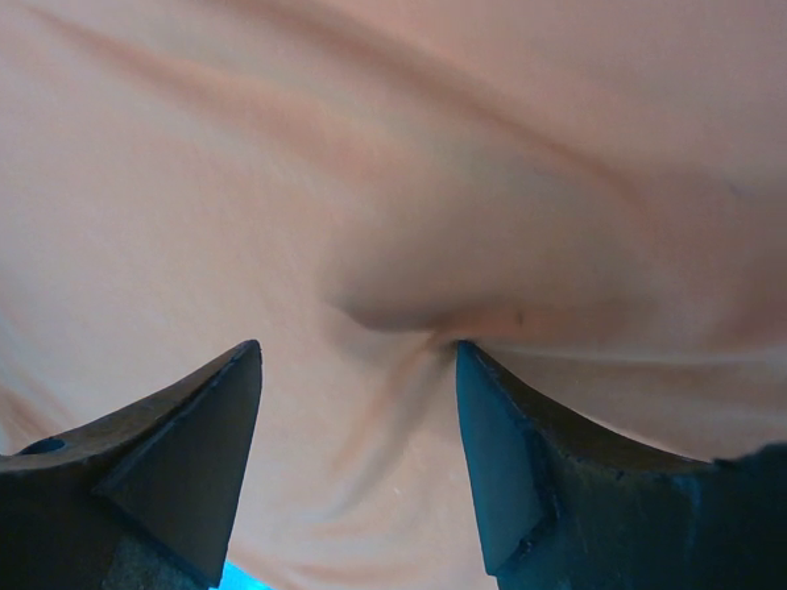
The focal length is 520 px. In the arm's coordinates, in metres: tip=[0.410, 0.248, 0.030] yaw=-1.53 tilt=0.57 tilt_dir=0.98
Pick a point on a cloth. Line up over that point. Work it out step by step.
Cloth: at (348, 171)
Where the gripper would land: (378, 328)
Error right in the image ~ -0.008 m
Error up in the image ~ 0.048 m
Image right, in the arm's axes = (cos(yaw), sin(yaw)) = (cos(-1.53), sin(-1.53)) = (0.041, -0.999)
Image up, in the arm's axes = (-sin(yaw), cos(yaw)) = (0.999, 0.041)
Move = error right * image right + error up * image up = -0.008 * (0.041, -0.999) + 0.048 * (0.999, 0.041) = (0.048, 0.010) m
New position = tip + move = (0.410, 0.248) + (0.048, 0.010) = (0.458, 0.258) m
Length of the move = sqrt(0.048**2 + 0.010**2) = 0.049 m
Already lined up (within 0.02 m)? 0.049 >= 0.02, so no
